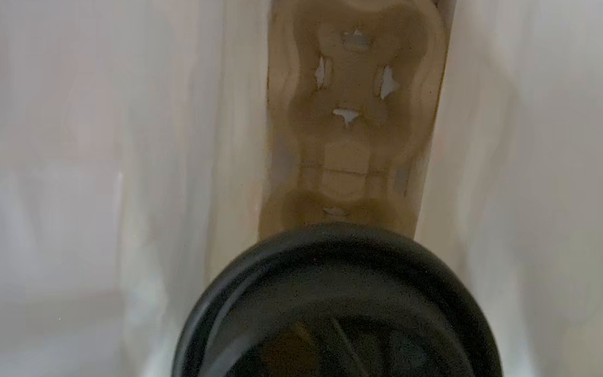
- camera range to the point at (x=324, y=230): 9.0 cm
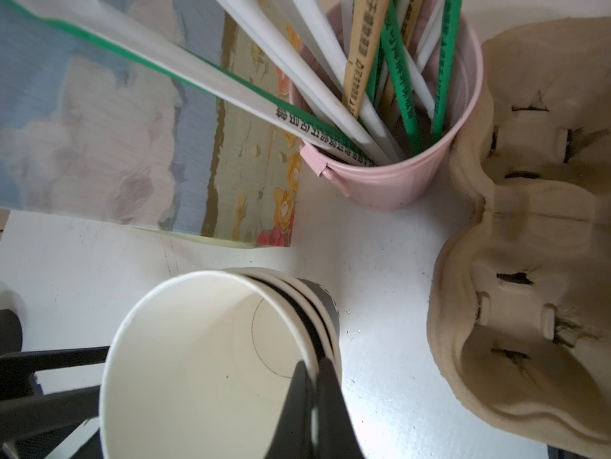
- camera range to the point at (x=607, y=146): 15.2 cm
